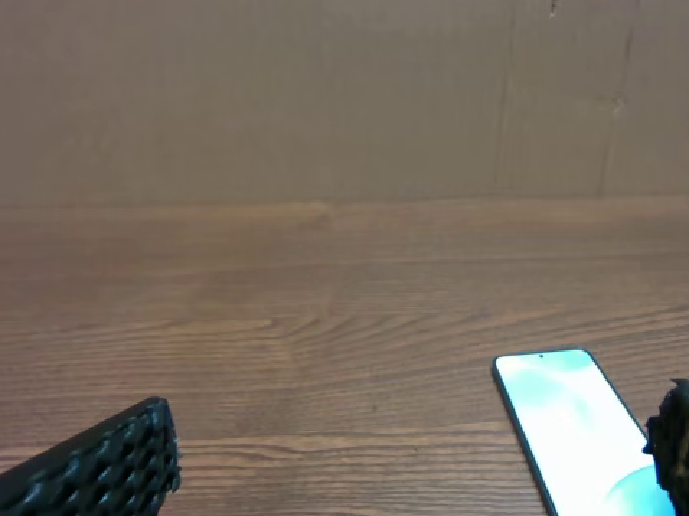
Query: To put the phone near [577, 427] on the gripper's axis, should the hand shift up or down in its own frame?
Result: down
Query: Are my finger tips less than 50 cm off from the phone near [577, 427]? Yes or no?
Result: yes
